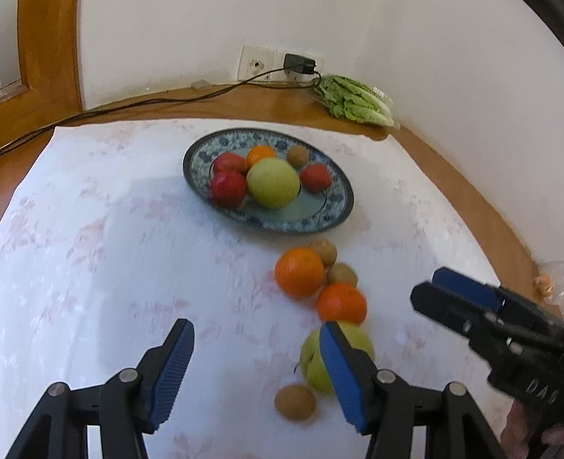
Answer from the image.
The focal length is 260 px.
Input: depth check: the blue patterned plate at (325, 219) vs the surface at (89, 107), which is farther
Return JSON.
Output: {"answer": "surface at (89, 107)"}
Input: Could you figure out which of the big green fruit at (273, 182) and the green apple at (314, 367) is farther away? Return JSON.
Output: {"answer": "big green fruit"}
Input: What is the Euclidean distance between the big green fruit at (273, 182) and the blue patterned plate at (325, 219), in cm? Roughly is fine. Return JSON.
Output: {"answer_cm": 6}
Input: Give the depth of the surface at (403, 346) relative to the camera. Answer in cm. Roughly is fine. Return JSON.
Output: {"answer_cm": 18}
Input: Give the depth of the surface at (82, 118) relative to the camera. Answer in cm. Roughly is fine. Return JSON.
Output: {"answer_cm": 30}
